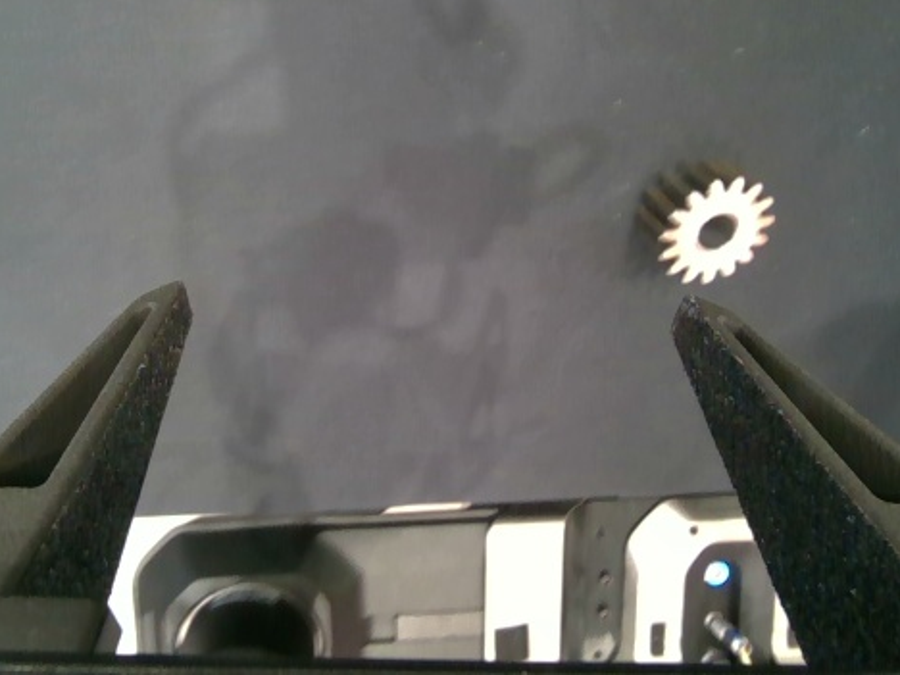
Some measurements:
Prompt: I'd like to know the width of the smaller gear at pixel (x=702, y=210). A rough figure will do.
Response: 4 cm

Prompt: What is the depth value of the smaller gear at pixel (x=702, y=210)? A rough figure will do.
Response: 23 cm

